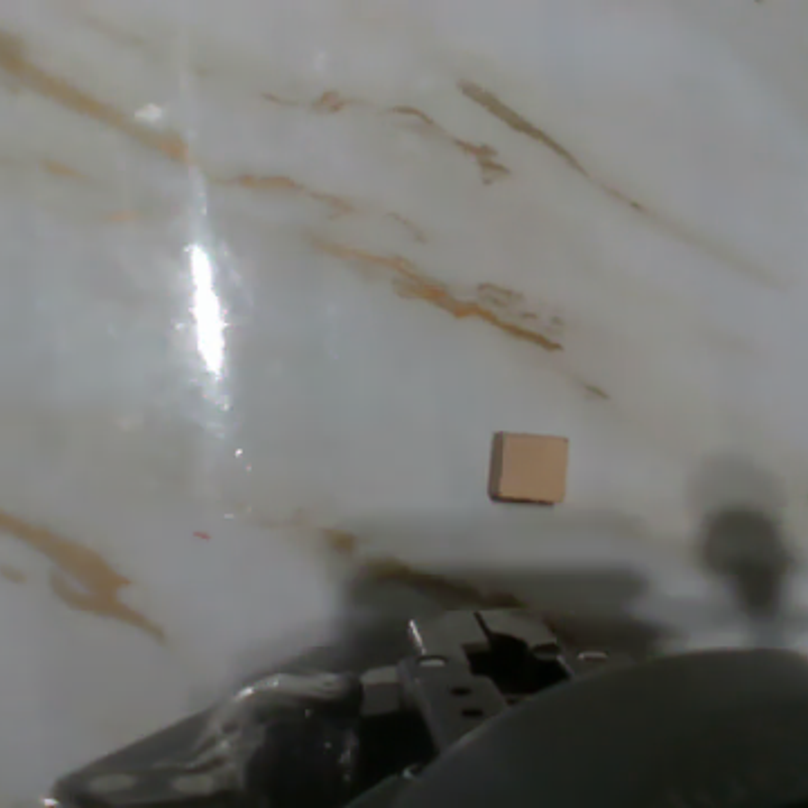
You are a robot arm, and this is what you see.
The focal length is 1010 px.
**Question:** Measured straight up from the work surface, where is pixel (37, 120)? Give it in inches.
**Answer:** 0.0 inches

